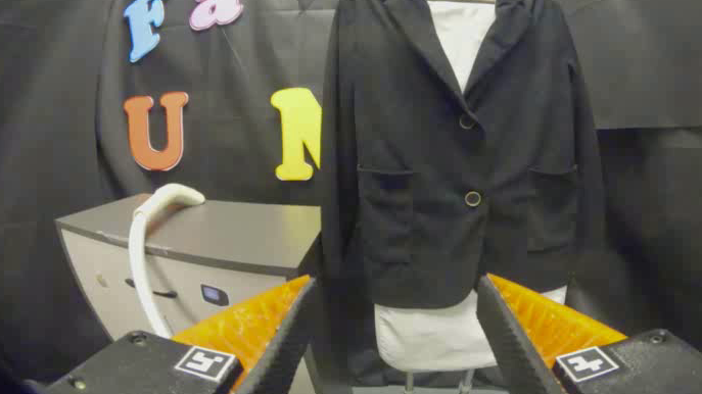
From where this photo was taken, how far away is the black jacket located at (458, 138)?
44.0 cm
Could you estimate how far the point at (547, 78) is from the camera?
40.9 cm
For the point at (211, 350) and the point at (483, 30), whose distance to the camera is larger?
The point at (483, 30)
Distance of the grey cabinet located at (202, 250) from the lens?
43.7 cm
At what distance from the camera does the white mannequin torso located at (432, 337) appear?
47.0 cm
